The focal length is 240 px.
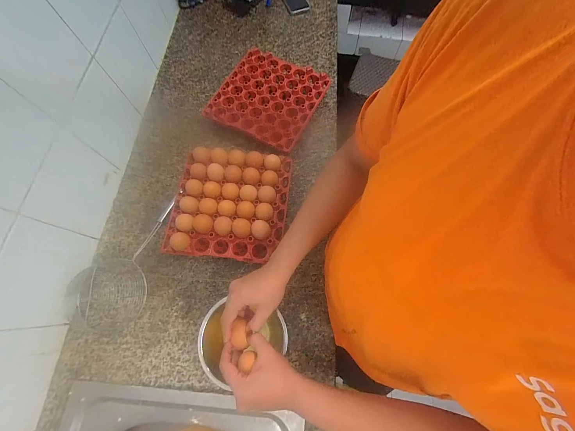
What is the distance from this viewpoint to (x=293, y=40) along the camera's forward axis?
0.875 m

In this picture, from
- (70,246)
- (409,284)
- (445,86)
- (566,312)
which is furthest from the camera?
(70,246)

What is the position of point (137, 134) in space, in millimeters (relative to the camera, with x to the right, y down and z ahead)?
(-461, -248, 744)

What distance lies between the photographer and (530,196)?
0.150m

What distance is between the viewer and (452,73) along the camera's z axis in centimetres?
20.0

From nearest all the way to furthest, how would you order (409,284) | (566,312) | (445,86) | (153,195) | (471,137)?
(566,312)
(471,137)
(445,86)
(409,284)
(153,195)

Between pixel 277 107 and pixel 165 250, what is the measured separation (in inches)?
19.13

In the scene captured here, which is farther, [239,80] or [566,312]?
[239,80]

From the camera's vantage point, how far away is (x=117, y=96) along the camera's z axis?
68.9 centimetres

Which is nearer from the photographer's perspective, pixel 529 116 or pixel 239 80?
pixel 529 116

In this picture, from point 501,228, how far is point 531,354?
84 mm

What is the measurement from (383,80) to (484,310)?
127.6 cm

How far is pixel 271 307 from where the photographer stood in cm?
41.6

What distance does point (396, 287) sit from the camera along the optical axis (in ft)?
0.866

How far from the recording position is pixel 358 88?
1113 millimetres

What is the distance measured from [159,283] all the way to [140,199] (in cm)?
24.5

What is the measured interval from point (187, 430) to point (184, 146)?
28.03 inches

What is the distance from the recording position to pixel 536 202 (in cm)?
14.8

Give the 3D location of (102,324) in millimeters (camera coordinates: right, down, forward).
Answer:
(-428, 253, 561)

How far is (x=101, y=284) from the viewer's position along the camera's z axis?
58.8 cm

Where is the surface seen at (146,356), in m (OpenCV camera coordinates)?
(-0.314, 0.315, 0.539)

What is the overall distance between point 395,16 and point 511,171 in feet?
4.613

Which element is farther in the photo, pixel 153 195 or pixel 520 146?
pixel 153 195
